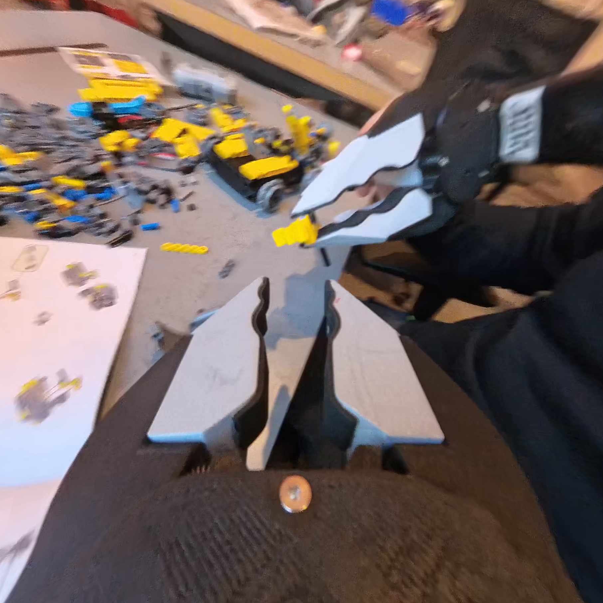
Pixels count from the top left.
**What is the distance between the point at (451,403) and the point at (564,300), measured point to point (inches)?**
approx. 8.3 in

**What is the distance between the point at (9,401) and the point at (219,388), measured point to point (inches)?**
approx. 6.3 in

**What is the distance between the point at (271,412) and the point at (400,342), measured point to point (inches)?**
approx. 5.3 in

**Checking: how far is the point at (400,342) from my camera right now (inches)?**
approx. 3.6 in

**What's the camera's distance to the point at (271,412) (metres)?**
approx. 0.194 m

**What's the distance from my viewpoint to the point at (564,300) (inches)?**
approx. 8.1 in

